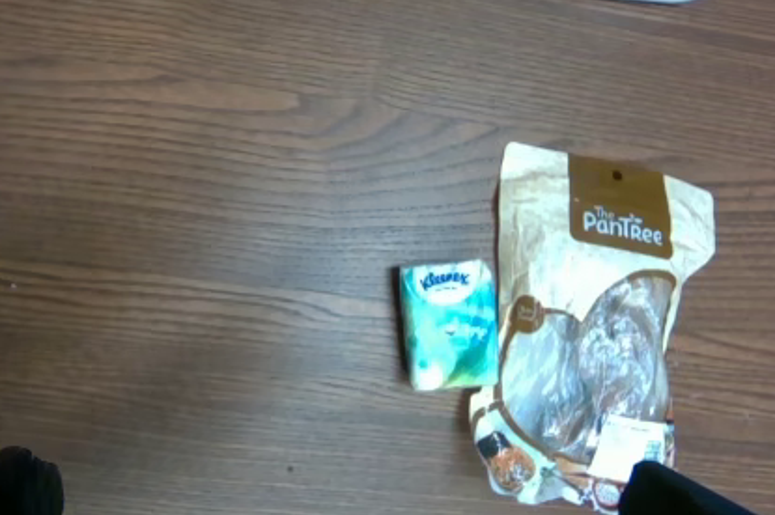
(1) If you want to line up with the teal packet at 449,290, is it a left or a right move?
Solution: Right.
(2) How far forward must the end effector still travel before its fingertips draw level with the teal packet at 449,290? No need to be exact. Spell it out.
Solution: Two hundred forty-eight millimetres.
